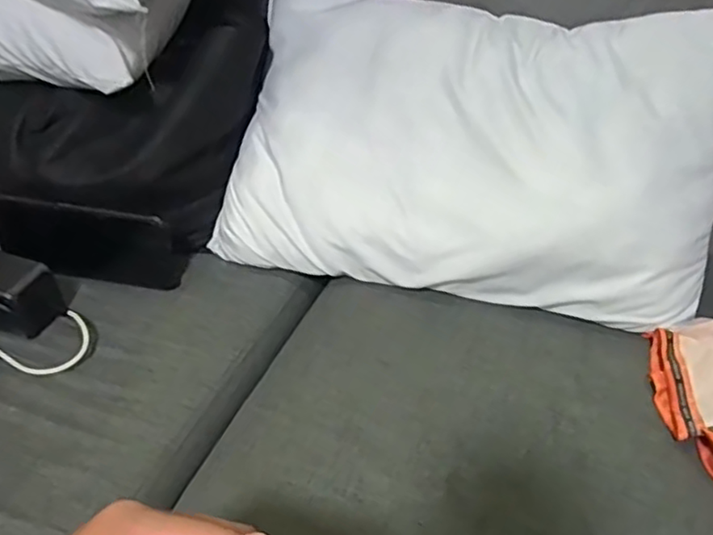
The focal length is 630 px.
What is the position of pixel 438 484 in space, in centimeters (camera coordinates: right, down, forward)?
(6.3, 16.9, 47.1)

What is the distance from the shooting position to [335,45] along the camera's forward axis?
2.089 feet

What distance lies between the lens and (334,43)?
637 mm

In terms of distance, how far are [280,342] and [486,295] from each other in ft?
0.68

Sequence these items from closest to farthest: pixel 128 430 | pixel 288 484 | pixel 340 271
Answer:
pixel 288 484 < pixel 128 430 < pixel 340 271

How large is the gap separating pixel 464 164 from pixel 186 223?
28.6 centimetres

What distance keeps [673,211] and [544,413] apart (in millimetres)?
224

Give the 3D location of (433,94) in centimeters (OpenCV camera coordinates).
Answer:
(7.3, -15.9, 59.9)

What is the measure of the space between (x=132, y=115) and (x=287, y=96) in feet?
0.47

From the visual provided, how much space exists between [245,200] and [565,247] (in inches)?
12.41

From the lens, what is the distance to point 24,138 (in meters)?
0.62

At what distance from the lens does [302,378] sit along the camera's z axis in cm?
55.6

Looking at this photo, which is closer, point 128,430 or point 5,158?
point 128,430

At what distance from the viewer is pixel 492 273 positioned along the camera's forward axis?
1.954 ft

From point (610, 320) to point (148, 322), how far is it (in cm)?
44.3

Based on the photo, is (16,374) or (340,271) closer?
(16,374)

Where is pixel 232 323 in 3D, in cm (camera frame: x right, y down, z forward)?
(-11.7, 5.5, 61.1)

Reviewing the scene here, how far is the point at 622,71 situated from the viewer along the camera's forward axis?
0.57m

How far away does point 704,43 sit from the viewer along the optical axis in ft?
1.85

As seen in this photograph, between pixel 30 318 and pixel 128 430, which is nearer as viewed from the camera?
pixel 128 430

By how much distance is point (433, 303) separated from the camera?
62.8cm

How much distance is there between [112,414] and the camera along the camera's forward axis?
529 mm

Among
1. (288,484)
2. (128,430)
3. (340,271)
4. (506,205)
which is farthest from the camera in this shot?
(340,271)
